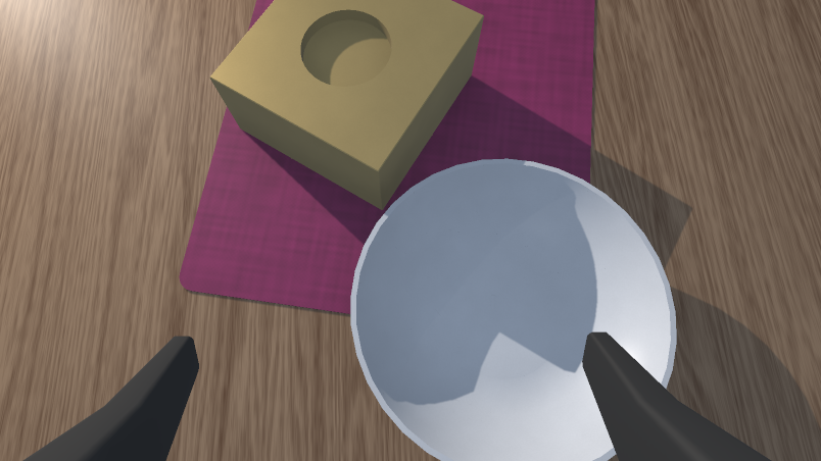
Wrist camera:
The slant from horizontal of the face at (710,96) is 0°.
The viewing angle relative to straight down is 18°.
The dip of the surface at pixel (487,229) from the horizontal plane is 29°.
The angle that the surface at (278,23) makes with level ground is 0°.
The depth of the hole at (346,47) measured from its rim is 9 mm.
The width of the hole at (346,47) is 54 mm.
